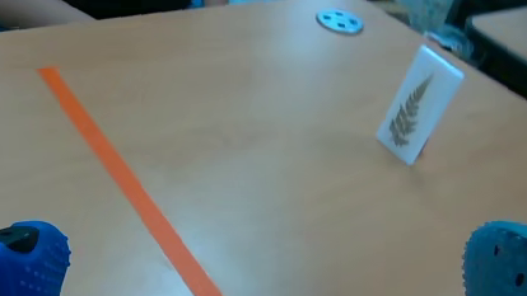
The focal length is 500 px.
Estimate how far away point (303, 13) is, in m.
0.744
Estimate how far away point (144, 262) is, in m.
0.393
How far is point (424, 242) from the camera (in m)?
0.459
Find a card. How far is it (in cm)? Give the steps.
Location: (433, 80)
Edge pixels: (395, 154), (443, 58)
Span in pixels = sqrt((443 - 395)^2 + (154 - 58)^2) = 107 px
Actual span ≈ 10.7 cm
Depth = focal length * actual span / span in pixels = 500 * 10.7 / 107 = 50.0 cm
